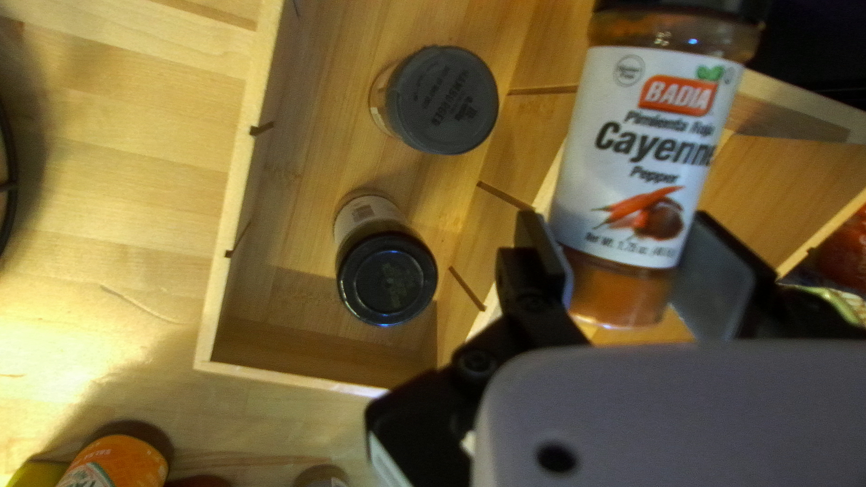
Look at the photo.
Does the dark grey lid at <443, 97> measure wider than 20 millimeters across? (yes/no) Yes
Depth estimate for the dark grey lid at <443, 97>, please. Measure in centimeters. 18.4 centimeters
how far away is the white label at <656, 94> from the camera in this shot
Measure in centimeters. 12.5 centimeters
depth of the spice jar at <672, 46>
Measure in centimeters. 12.2 centimeters
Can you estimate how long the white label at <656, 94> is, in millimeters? 57 millimeters
